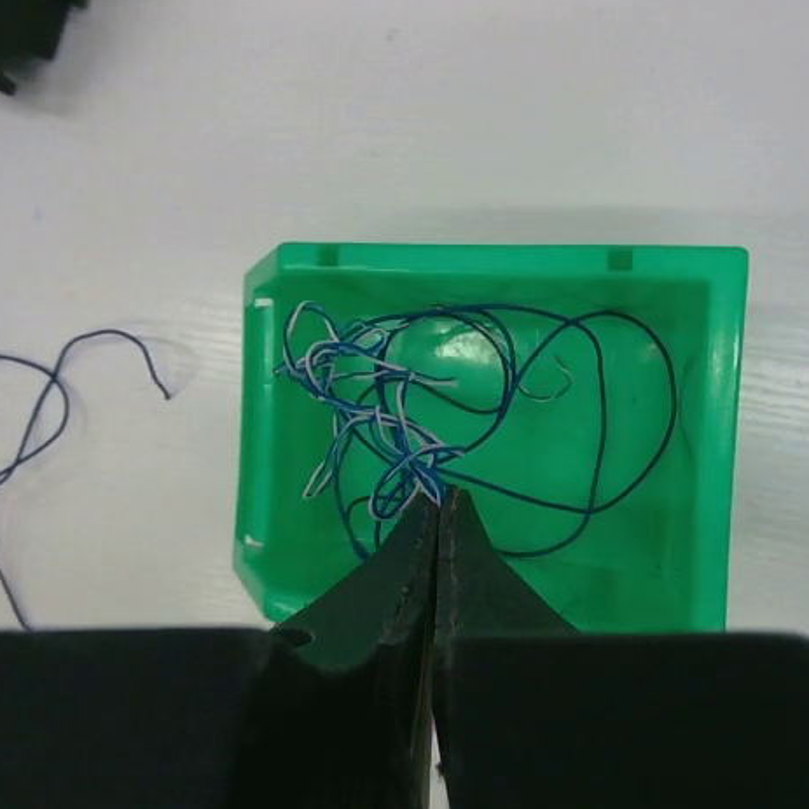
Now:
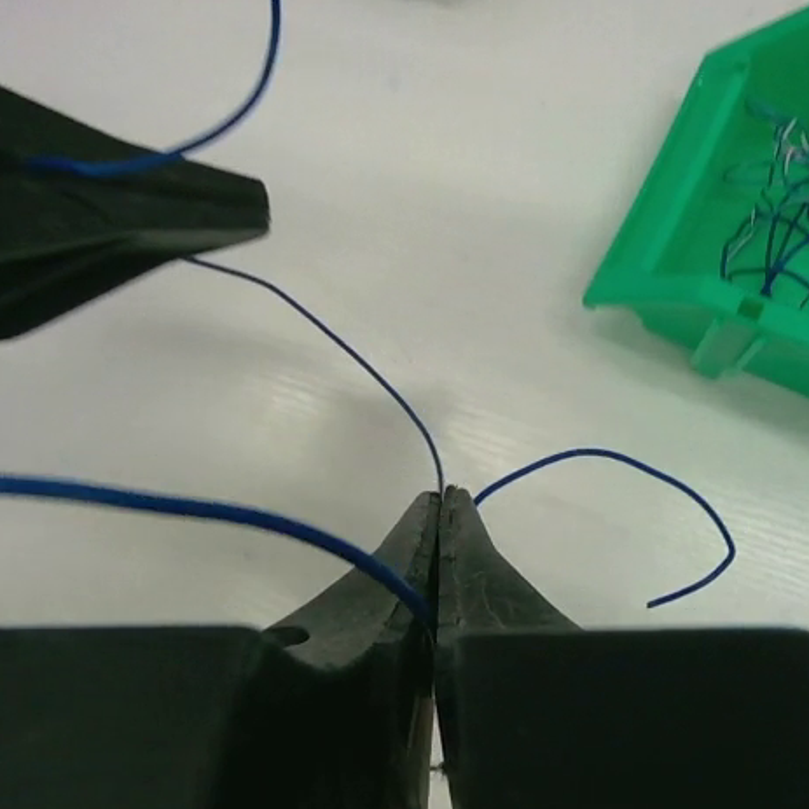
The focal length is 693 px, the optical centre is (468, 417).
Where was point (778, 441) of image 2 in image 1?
hidden
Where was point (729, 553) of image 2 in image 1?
hidden
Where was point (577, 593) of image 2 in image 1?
hidden
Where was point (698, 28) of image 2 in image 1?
[305, 88]
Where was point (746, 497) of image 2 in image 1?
hidden
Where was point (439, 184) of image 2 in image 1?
[104, 319]
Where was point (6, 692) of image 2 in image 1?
on the gripper
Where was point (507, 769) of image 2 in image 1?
on the gripper
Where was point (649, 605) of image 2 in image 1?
hidden
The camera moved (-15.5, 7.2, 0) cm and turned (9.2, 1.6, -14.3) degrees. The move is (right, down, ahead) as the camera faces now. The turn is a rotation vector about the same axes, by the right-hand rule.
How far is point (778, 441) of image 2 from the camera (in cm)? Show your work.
Match in image 1: hidden, so can't triangulate
Depth ≈ 27.8 cm
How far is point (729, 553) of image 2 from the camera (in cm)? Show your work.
Match in image 1: hidden, so can't triangulate
Depth ≈ 27.3 cm
